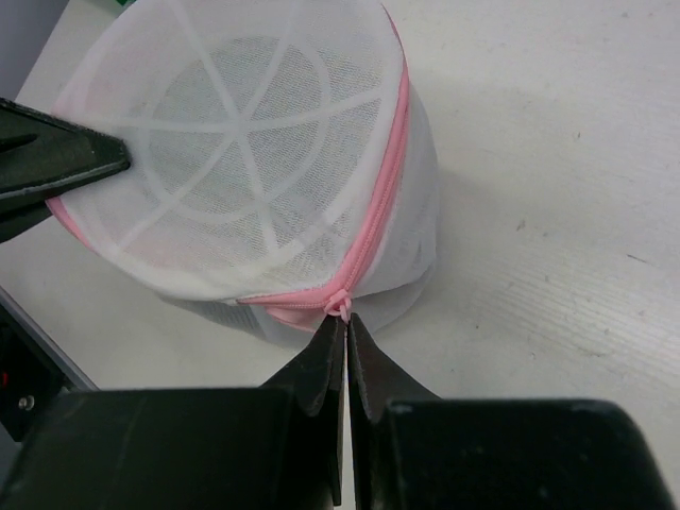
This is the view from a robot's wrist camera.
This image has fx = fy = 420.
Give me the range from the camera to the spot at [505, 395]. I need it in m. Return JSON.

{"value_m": 0.034}

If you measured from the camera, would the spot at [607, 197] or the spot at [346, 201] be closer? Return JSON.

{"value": "spot at [346, 201]"}

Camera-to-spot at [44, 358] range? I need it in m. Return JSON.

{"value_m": 0.391}

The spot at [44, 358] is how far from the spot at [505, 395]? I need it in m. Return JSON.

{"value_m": 0.473}

